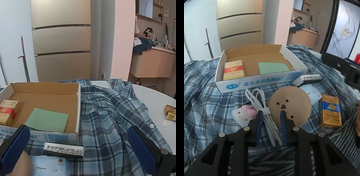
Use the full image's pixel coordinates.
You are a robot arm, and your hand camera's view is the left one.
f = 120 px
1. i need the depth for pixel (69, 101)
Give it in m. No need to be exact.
~0.34 metres
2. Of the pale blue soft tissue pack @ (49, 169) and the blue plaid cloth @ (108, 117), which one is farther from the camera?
The blue plaid cloth
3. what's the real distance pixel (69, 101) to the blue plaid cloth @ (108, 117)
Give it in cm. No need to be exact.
~12 centimetres
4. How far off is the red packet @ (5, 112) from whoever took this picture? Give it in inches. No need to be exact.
~9 inches
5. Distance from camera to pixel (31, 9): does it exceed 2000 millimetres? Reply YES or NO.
NO
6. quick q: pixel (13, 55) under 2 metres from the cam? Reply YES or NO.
YES
